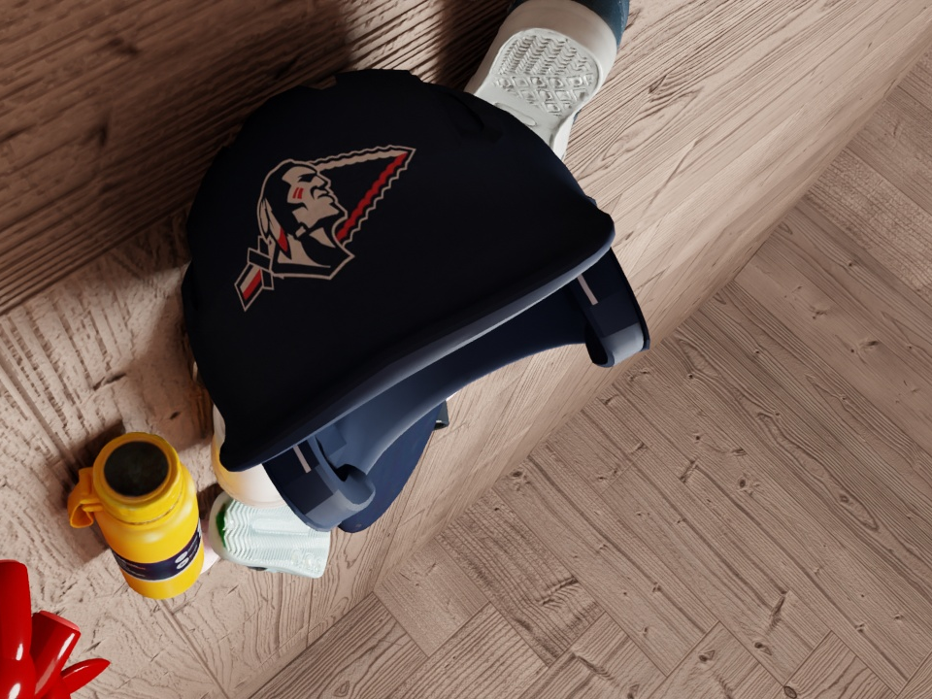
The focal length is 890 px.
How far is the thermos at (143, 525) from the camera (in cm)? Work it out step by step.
Opposite edges: (80, 469), (192, 585)
Physical span across the view: about 13.0 cm
Apparent span = sqrt((192 - 80)^2 + (585 - 469)^2) = 161 px
Depth = focal length * physical span / apparent span = 890 * 13.0 / 161 = 71.9 cm
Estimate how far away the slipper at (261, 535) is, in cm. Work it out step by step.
Opposite edges: (208, 525), (329, 549)
Physical span across the view: about 13.7 cm
Apparent span = sqrt((329 - 208)^2 + (549 - 525)^2) = 123 px
Depth = focal length * physical span / apparent span = 890 * 13.7 / 123 = 99.1 cm
